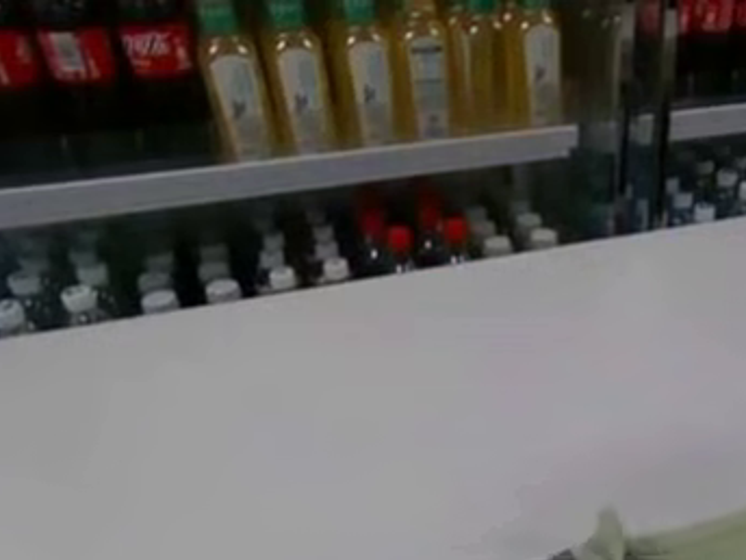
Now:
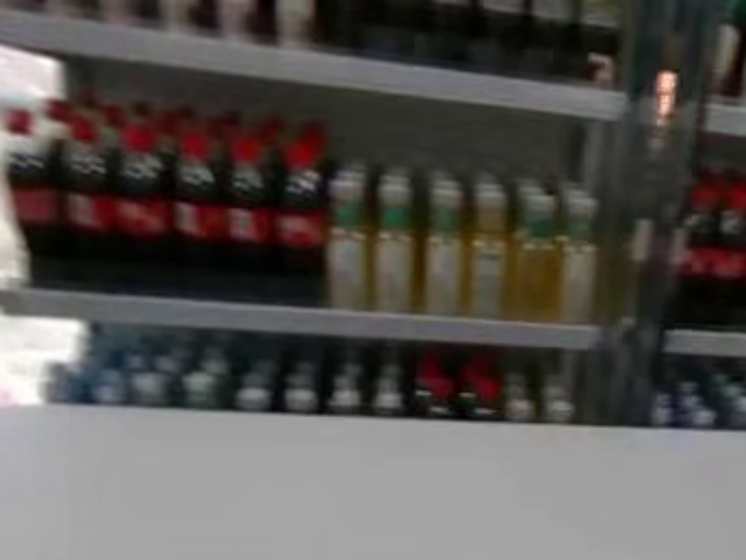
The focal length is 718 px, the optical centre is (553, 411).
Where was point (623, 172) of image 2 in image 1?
out of view
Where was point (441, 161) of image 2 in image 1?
out of view
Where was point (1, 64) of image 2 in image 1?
out of view
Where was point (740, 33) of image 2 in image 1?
out of view
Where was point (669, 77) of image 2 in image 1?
out of view
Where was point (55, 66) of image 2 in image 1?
out of view
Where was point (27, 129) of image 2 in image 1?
out of view
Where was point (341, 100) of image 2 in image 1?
out of view
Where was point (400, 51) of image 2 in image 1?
out of view
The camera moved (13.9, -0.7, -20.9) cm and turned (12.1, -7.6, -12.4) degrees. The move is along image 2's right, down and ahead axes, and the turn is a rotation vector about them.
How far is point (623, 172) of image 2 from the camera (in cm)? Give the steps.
Match in image 1: out of view, so can't triangulate
Depth ≈ 107.5 cm
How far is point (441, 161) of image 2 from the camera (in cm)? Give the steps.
Match in image 1: out of view, so can't triangulate
Depth ≈ 134.9 cm
